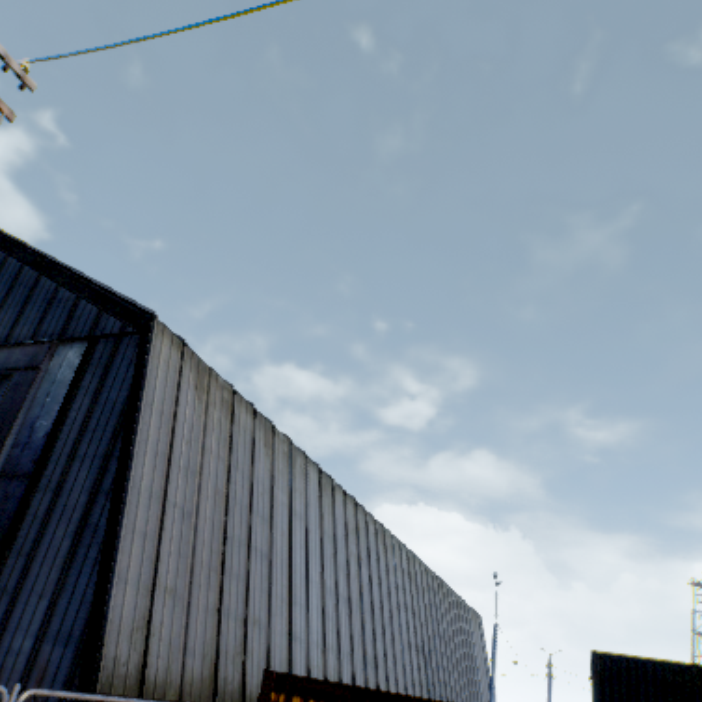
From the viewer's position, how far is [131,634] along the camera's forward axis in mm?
12785

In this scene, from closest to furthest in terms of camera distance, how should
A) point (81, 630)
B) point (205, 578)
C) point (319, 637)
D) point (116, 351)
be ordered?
point (81, 630) < point (205, 578) < point (116, 351) < point (319, 637)

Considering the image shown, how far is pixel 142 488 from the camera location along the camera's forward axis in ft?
47.6

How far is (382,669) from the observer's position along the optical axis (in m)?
26.7

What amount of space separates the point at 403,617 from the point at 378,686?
6.40m

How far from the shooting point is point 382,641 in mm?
27659

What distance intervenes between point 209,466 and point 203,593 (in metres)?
3.65

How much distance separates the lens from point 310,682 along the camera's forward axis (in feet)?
38.3

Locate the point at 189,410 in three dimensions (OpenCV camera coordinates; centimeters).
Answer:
(-479, 183, 1741)

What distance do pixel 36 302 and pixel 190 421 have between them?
7.74m

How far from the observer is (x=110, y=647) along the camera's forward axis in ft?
39.8

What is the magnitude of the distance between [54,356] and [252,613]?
996 centimetres

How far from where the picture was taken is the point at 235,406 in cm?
1991

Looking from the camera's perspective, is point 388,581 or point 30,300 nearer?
point 30,300

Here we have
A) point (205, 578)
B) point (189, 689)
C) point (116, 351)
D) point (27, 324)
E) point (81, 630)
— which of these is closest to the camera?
point (81, 630)

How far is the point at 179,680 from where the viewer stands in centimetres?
1382

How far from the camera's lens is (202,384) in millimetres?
18508

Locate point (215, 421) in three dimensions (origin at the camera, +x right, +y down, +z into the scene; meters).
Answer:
(-4.30, 2.31, 18.63)

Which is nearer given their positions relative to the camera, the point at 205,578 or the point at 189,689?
the point at 189,689

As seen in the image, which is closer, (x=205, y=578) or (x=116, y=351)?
(x=205, y=578)

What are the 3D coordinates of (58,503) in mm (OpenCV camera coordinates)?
(-7510, 3979, 14960)

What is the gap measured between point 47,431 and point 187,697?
26.6 ft

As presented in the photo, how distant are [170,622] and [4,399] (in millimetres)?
8830
